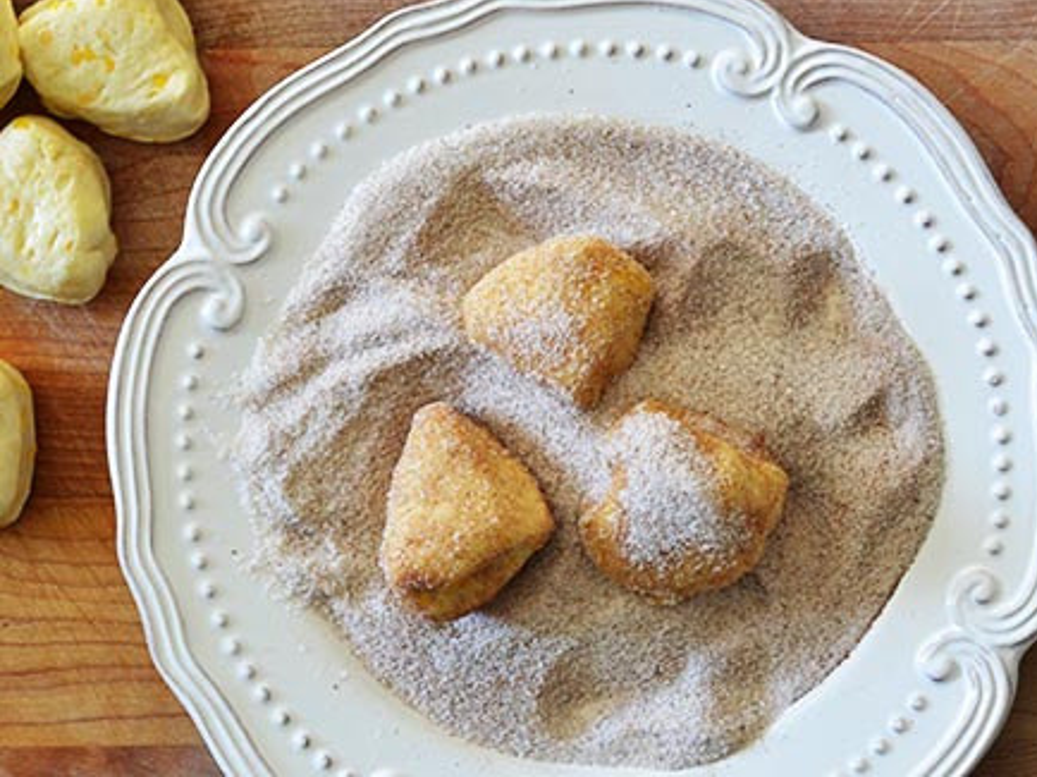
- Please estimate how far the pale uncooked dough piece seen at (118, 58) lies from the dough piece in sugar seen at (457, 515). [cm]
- About 13.7 cm.
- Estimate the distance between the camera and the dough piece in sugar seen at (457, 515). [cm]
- It's 64.9 cm away.
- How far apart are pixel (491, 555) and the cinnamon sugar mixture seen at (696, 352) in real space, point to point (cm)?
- Somewhere around 6.8 cm.
